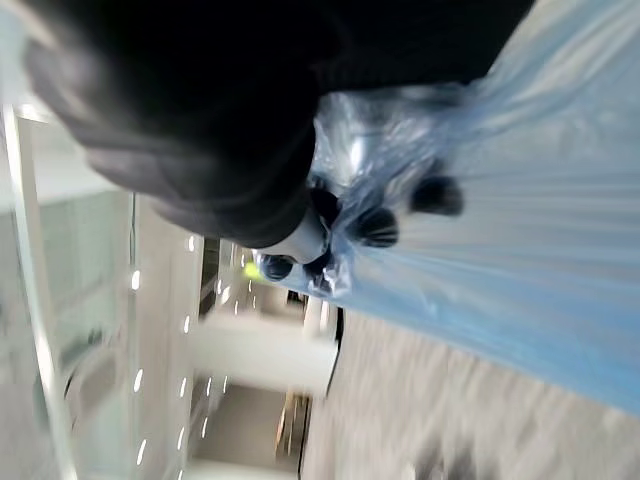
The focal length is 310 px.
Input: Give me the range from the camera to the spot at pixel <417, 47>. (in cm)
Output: Maybe 6.5 cm.
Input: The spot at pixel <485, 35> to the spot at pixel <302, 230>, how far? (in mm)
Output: I'd say 61 mm.
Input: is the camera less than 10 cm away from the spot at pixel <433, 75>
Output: yes
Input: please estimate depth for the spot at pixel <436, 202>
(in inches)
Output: I'd say 7.6 in.
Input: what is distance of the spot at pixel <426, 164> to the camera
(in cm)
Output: Estimated at 19.3 cm.
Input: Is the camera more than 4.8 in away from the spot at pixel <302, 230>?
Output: no
